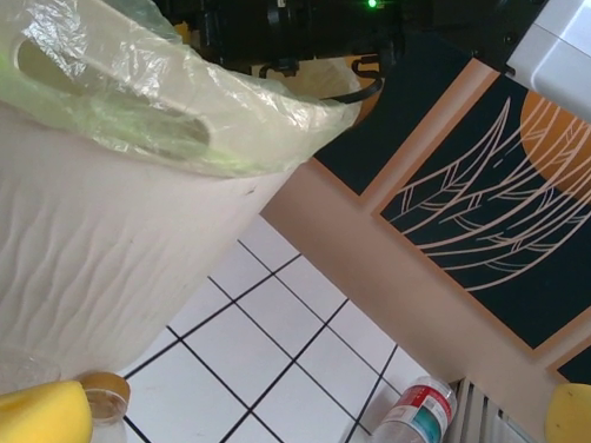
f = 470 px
### Which one's further back, the spot at pixel (x=531, y=435) or the yellowish bag at (x=113, y=80)? Use a full sentence.
Given the spot at pixel (x=531, y=435) and the yellowish bag at (x=113, y=80), the farther one from the lens is the spot at pixel (x=531, y=435).

### Give me the depth of the spot at pixel (x=307, y=30). Use a full sentence.
The camera is separated from the spot at pixel (x=307, y=30) by 11 inches.

### is the spot at pixel (x=223, y=8) behind the spot at pixel (x=55, y=86) depth-wise
Yes

### The yellowish bag at (x=113, y=80) from the spot at pixel (x=223, y=8), distance? Use a full sentence.
The segment joining the yellowish bag at (x=113, y=80) and the spot at pixel (x=223, y=8) has a length of 5 inches.

### Tell me the distance from the viewpoint to the spot at pixel (x=447, y=405). Use a full sentence.
From the lens, the spot at pixel (x=447, y=405) is about 21 inches away.

### What's the depth of the spot at pixel (x=191, y=100) in this frame? Use a full sentence.
Judging by eye, the spot at pixel (x=191, y=100) is 8 inches from the camera.

### How far from the camera would you say the spot at pixel (x=176, y=436) is? Use a full sentence.
The depth of the spot at pixel (x=176, y=436) is 15 inches.

### Not the pixel distance, the real one: how far is the spot at pixel (x=307, y=30) from the spot at pixel (x=447, y=405)? Use a full sentence.
The segment joining the spot at pixel (x=307, y=30) and the spot at pixel (x=447, y=405) has a length of 18 inches.

